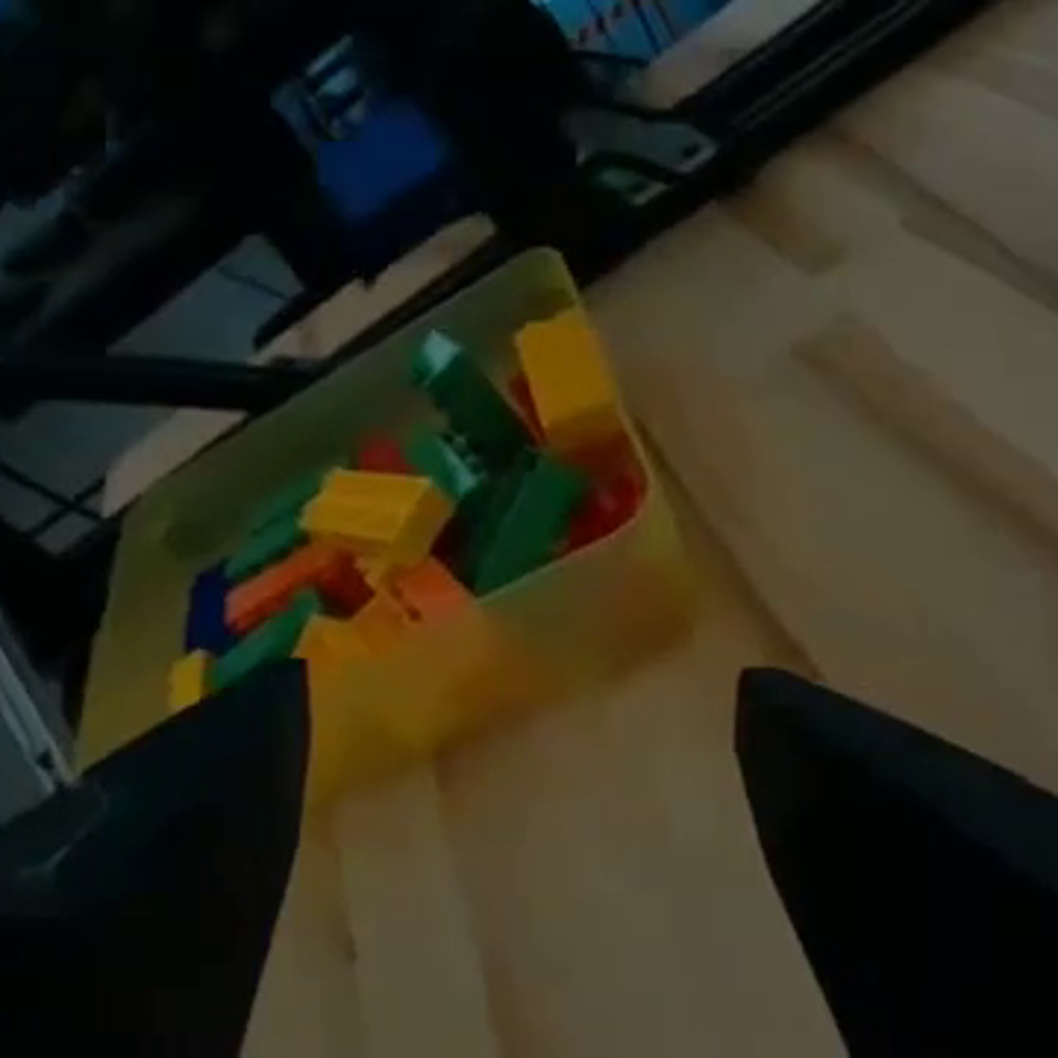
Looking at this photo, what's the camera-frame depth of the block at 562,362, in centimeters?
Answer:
39.3
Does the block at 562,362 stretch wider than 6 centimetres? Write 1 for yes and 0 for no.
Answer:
0
